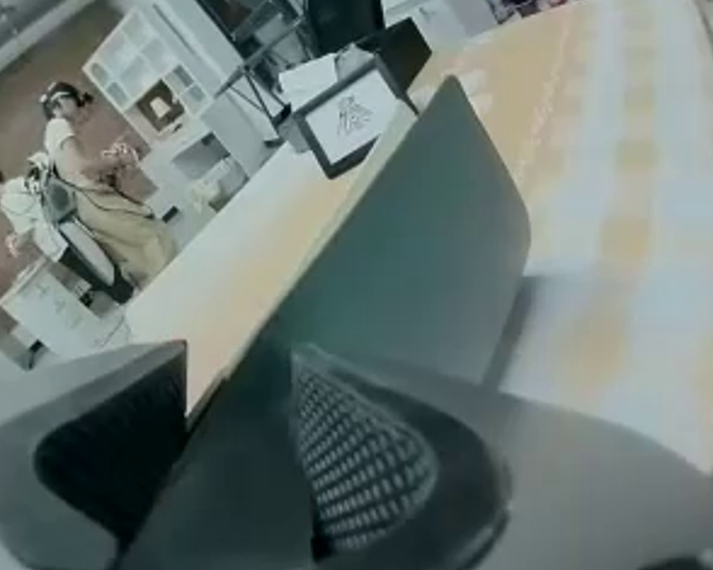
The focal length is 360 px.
**Question:** What's the distance to the surface at column 146, row 144 from the camera position, in cm? Leave out the unit.
**Answer:** 340.6

**Question:** Is the surface at column 95, row 44 in excess of 200 cm from the lens?
**Answer:** yes

**Question:** Depth estimate for the surface at column 272, row 180, please. Answer in cm. Leave out the unit.
**Answer:** 64.3

**Question:** What's the 3D distance the surface at column 146, row 144 to the surface at column 221, row 57, in cm? Leave out the unit.
**Answer:** 142.6

